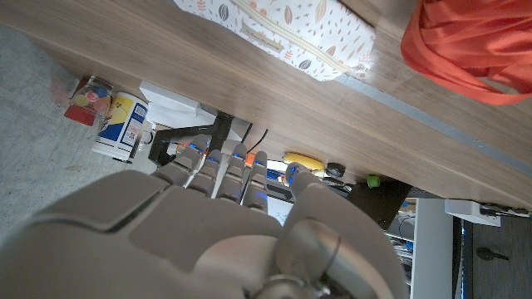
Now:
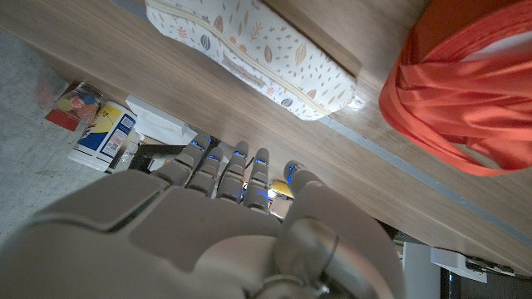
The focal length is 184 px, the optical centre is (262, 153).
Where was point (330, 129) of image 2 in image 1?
[347, 87]
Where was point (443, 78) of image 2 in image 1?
[468, 9]
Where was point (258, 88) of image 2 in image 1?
[276, 53]
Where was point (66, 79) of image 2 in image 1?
[76, 75]
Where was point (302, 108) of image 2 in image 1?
[320, 68]
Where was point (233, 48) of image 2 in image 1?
[253, 14]
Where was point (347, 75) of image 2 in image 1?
[367, 27]
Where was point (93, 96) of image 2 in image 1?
[105, 89]
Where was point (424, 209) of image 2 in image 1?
[439, 160]
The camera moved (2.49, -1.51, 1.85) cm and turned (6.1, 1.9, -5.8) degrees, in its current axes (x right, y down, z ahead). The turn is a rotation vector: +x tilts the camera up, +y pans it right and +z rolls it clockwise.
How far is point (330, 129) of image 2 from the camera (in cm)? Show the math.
In image 1: (347, 87)
Lens distortion: small
With the camera's turn undone = (347, 87) rotated by (-6.1, -1.9, 5.8) degrees = (342, 117)
Shift in x = 342 − 330 = 12 px
Pixels from centre = 342 − 262 = 80 px
Depth = (focal length × move right − pixels from centre × move ahead) ÷ shift = (184 × 2.49 − 80 × 1.85) ÷ 12 = (458.16 − 148) ÷ 12 = 310.16 ÷ 12 = 25.8 cm
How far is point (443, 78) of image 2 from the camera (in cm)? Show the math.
In image 1: (468, 9)
Lens distortion: small, but non-square pixels can throw off triangulation
Depth ≈ 9.9 cm
